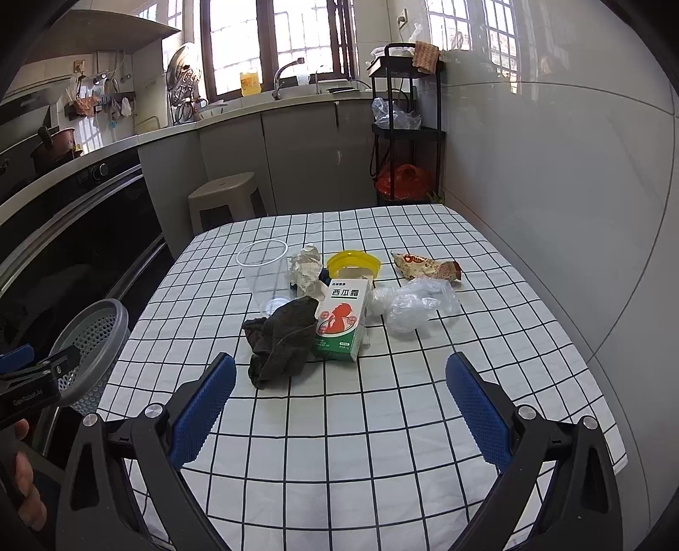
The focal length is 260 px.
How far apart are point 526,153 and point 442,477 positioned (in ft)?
1.96

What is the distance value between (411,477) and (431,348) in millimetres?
156

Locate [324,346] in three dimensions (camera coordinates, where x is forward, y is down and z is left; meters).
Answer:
(0.279, 0.061, 0.018)

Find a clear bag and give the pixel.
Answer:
(418, 307)

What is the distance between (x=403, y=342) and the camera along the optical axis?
307 mm

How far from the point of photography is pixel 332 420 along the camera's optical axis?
9.24 inches

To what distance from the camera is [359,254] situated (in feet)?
1.14

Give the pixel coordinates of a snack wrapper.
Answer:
(426, 268)

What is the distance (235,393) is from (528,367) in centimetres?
35.0

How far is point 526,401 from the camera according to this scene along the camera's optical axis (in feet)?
0.70

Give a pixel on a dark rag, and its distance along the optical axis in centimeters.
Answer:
[282,338], 26.5 centimeters

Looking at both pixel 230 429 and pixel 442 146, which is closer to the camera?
pixel 230 429

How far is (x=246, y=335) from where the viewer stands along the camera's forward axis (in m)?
0.30

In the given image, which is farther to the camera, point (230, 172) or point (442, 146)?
point (230, 172)

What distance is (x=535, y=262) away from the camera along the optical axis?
43.9cm

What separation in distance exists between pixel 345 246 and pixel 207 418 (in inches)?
17.47

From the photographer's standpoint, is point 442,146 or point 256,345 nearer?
point 256,345

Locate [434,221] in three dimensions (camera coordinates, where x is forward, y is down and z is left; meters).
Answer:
(0.557, -0.155, -0.214)

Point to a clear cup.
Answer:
(264, 271)

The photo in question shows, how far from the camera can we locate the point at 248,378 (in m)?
0.28

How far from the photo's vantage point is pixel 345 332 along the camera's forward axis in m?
0.28

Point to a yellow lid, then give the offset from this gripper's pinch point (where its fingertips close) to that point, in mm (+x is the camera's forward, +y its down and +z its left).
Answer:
(354,262), offset (220, -73, -18)
